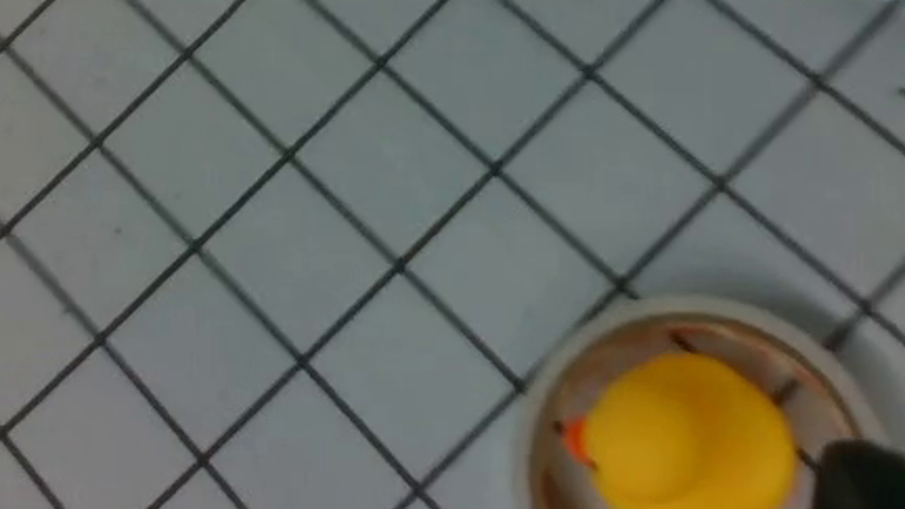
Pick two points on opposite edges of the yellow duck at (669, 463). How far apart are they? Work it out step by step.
Actual span ≈ 5.1 cm
Edge pixels: (610, 506), (767, 394)
Span in the image = √((767 − 610)² + (506 − 394)²) = 193 px
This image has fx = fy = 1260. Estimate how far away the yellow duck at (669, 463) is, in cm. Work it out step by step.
Distance = focal length × actual span / span in the image = 1260 × 5.1 / 193 = 33.3 cm
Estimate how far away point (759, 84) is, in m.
0.362
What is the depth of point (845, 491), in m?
0.105
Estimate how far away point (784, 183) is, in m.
0.354
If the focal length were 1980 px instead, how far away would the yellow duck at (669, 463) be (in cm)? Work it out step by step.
Distance = focal length × actual span / span in the image = 1980 × 5.1 / 193 = 52.3 cm
